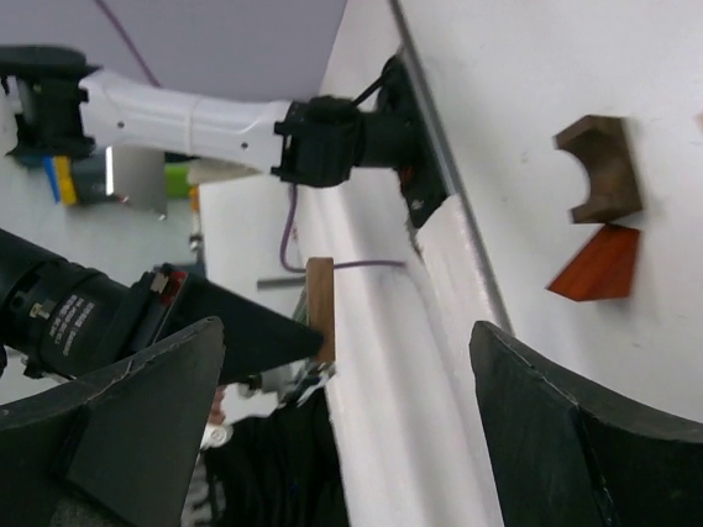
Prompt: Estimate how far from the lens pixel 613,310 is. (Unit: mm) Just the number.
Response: 306

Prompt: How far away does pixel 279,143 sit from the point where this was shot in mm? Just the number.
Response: 479

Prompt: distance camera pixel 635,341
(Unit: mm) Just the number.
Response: 291

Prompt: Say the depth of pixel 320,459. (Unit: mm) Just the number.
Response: 1044

